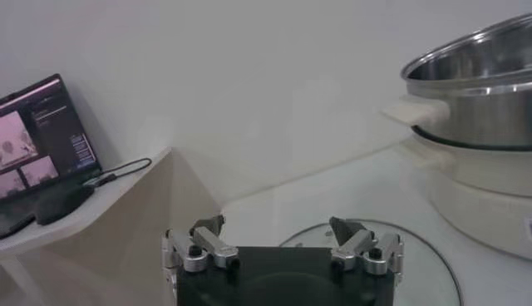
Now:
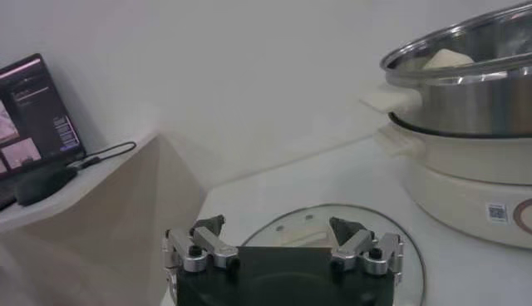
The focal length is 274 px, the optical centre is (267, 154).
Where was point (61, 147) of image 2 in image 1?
[78, 164]
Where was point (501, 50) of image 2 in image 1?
[529, 58]
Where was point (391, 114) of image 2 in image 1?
[414, 126]
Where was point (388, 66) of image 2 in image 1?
[409, 76]
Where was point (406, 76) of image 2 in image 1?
[429, 86]
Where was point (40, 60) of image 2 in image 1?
[59, 80]
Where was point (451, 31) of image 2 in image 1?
[474, 38]
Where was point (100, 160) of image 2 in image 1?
[116, 177]
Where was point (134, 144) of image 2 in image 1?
[149, 160]
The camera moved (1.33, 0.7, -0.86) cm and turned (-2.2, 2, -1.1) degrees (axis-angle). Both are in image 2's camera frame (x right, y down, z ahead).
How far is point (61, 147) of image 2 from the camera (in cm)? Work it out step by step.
Same point in image 1: (78, 164)
Lens distortion: small
Without the rotation = (78, 164) rotated by (2.2, -2, 1.1) degrees = (64, 150)
Parallax in x = 64 - 61 = 3 px, too small to triangulate
Estimated depth ≈ 65.8 cm
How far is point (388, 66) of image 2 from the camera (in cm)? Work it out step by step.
Same point in image 1: (409, 76)
Lens distortion: small
Without the rotation = (409, 76) rotated by (2.2, -2, 1.1) degrees = (400, 69)
Parallax in x = 400 - 388 = 12 px
Pixels from centre = 400 - 267 = 133 px
Depth = (focal length × move right - pixels from centre × move ahead) / parallax = (274 × 1.33 - 133 × (-0.86)) / 12 = (364.42 - (-114.38)) / 12 = 478.8 / 12 = 39.9 cm
